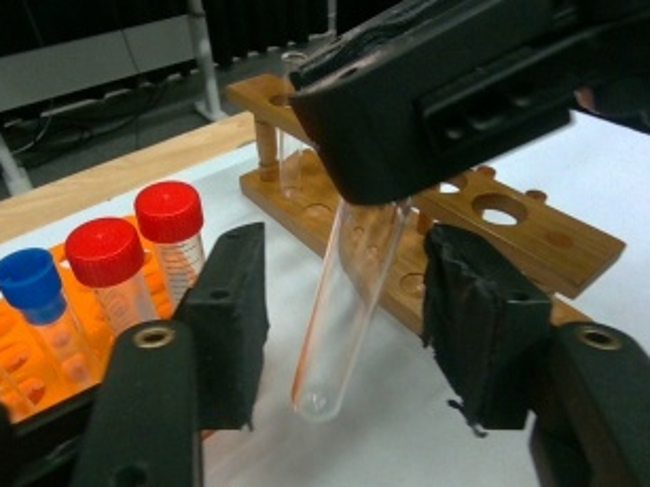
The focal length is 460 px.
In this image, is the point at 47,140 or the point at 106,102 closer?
the point at 47,140

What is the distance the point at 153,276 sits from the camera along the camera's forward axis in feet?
0.728

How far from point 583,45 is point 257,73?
2.286 meters

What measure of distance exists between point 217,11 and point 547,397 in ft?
7.740

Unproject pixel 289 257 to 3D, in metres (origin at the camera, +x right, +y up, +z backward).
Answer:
(-0.024, -0.009, -0.301)

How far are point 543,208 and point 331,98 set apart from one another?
0.502 feet

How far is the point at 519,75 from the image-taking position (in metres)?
0.068

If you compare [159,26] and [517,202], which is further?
[159,26]

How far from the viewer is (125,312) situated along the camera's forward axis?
0.144 metres

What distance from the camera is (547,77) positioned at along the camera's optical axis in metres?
0.069

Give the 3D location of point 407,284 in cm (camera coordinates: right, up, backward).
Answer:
(4.6, -2.3, -26.1)

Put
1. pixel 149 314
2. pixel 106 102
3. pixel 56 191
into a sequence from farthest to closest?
1. pixel 106 102
2. pixel 56 191
3. pixel 149 314

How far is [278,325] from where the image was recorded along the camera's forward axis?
258 millimetres

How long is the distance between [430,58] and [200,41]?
1.752 m

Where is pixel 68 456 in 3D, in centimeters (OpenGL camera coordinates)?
(-3.5, -2.9, -6.0)

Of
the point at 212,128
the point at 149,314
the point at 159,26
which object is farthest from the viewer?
the point at 159,26

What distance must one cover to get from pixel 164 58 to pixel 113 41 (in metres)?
0.189

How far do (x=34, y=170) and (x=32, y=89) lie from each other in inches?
11.71

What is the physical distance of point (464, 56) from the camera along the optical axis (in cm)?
6.9

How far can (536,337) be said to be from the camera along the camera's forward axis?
7.4cm

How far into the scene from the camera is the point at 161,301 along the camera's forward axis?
20.9 centimetres

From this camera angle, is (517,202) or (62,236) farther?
(62,236)

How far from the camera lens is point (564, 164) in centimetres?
37.9
